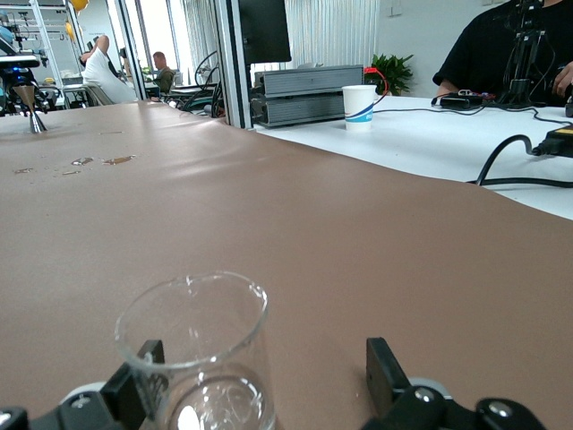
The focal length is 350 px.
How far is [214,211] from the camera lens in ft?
1.120

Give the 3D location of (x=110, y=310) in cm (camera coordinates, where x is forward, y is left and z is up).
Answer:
(21.0, 10.8, -5.7)

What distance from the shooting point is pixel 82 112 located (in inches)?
53.16

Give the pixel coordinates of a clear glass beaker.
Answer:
[198,354]

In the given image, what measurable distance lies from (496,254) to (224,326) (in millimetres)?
188

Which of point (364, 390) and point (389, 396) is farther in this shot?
point (364, 390)

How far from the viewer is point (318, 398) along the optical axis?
0.146 metres

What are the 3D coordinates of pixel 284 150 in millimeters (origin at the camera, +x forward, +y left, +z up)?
(539, 7, 102)

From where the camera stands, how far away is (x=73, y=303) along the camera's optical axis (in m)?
0.219

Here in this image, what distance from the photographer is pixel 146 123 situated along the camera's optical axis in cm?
95.1

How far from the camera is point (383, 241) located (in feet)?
0.867

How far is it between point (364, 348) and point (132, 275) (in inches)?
6.58

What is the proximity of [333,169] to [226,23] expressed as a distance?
0.382 m

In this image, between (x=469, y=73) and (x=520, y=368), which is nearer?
(x=520, y=368)

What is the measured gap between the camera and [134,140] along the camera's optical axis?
0.719 metres

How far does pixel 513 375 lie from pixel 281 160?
1.277ft

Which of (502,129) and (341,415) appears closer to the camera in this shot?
(341,415)

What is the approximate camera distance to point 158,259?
0.263 m
